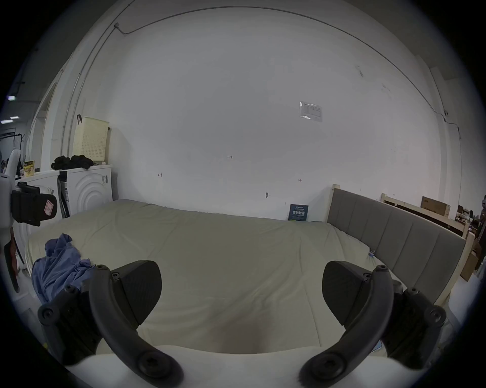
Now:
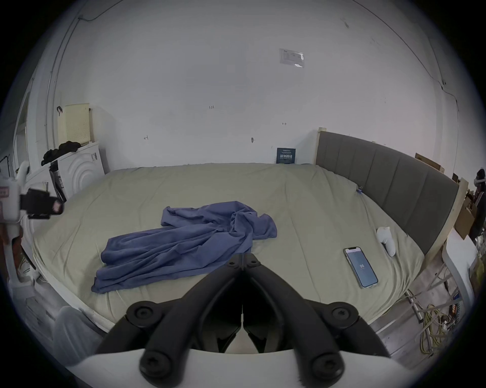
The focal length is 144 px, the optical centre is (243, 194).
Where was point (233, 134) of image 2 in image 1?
[248, 187]
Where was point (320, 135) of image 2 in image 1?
[333, 192]
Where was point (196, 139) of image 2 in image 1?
[210, 186]
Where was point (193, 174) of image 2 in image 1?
[204, 226]
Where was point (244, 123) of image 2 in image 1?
[260, 177]
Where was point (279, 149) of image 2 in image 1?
[292, 206]
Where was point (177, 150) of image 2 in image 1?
[190, 194]
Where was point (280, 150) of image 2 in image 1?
[293, 207]
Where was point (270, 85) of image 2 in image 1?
[289, 140]
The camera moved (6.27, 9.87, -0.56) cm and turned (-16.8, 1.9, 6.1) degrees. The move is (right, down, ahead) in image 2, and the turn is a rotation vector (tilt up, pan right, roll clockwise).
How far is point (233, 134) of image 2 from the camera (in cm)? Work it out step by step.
Match in image 1: (248, 187)
Lens distortion: small
Without the rotation = (248, 187) rotated by (16.8, -1.9, -6.1) degrees = (240, 143)
Parallax in y = 143 − 134 = 9 px, too small to triangulate
Depth by eye ≈ 114.5 cm
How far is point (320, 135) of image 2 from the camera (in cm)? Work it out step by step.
Match in image 1: (333, 192)
Lens distortion: too large to triangulate
Depth by eye ≈ 106.0 cm
